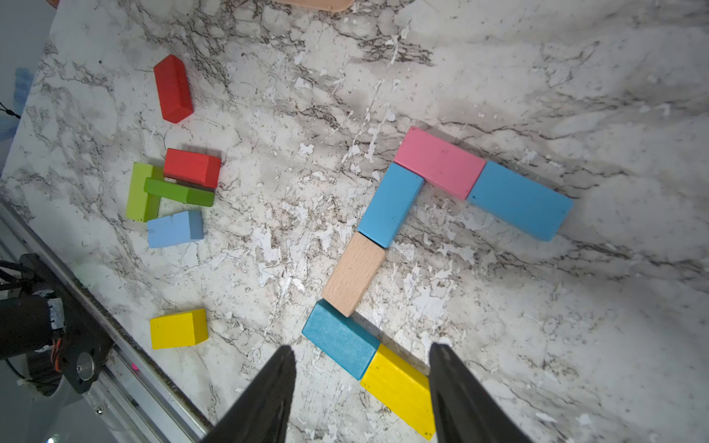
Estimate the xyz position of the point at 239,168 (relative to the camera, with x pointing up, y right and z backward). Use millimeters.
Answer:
(50, -120, -254)

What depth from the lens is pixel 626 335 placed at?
159 millimetres

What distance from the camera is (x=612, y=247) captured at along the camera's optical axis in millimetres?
163

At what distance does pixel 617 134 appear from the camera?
165mm

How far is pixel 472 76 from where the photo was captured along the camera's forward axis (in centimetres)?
19.3

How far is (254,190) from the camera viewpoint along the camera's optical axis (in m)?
0.247

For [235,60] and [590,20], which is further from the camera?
[235,60]

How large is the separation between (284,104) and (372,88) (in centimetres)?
8.7

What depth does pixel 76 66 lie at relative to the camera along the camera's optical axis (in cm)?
34.1

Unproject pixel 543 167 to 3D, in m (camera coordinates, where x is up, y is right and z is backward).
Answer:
(0.035, 0.133, -0.177)

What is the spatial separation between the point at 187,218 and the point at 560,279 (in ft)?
1.070

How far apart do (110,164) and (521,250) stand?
18.01 inches

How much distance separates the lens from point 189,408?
259 mm

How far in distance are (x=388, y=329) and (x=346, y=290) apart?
0.152ft

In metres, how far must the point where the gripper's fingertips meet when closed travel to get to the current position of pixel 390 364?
0.108

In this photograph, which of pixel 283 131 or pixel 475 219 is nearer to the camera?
pixel 475 219

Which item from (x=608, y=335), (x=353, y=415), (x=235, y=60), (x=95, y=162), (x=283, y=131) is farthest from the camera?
(x=95, y=162)

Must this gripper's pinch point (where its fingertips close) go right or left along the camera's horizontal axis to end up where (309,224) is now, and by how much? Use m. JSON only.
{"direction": "left", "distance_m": 0.044}

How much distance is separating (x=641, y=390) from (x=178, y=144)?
0.440 m

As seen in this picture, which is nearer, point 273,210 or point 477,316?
point 477,316

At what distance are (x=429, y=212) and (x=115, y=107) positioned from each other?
1.323 feet

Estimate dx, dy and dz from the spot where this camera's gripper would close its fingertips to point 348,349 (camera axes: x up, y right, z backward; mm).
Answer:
(-45, -6, -102)

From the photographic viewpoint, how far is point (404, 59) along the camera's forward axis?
20.9cm

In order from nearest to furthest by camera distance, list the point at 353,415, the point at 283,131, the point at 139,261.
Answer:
the point at 353,415 → the point at 283,131 → the point at 139,261

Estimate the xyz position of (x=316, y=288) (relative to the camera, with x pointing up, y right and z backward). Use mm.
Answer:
(-58, -35, -224)

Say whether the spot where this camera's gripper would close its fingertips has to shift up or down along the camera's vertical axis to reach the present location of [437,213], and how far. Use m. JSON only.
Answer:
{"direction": "up", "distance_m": 0.055}

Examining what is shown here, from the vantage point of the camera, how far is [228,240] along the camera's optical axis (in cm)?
25.5
